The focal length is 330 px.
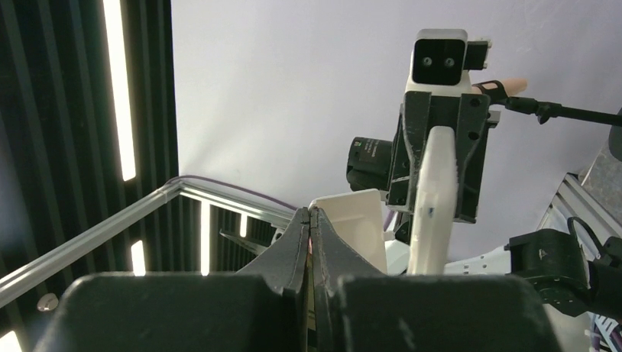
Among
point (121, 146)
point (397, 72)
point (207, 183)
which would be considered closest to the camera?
point (397, 72)

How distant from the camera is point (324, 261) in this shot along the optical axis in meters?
0.084

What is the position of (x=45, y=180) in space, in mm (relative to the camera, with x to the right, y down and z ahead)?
(-1453, 25, 1803)

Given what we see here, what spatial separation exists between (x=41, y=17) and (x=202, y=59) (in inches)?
53.79

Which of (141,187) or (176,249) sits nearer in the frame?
(141,187)

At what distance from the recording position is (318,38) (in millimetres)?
699

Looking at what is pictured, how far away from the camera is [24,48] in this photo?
5.258 feet

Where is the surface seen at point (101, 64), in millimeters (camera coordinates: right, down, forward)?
(-1208, -643, 1897)

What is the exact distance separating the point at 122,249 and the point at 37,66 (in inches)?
52.21

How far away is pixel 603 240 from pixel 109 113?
2316mm

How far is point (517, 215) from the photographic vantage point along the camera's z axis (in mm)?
711

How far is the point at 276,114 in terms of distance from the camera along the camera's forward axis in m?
0.798

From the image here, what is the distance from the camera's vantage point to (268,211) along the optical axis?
88.9 centimetres

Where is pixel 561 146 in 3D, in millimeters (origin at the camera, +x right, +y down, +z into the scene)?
(487, -58, 631)

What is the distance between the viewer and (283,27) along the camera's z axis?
71.3 centimetres

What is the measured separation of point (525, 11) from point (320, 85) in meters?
0.401

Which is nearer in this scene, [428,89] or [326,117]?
[428,89]

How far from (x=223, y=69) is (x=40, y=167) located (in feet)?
5.180

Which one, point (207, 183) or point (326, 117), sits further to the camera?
point (207, 183)

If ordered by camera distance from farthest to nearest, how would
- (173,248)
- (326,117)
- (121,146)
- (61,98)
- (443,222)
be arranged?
(173,248) → (121,146) → (61,98) → (326,117) → (443,222)

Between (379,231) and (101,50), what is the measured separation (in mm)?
2244

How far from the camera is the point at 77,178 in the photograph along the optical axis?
6.377ft

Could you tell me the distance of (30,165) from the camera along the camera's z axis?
175.3cm
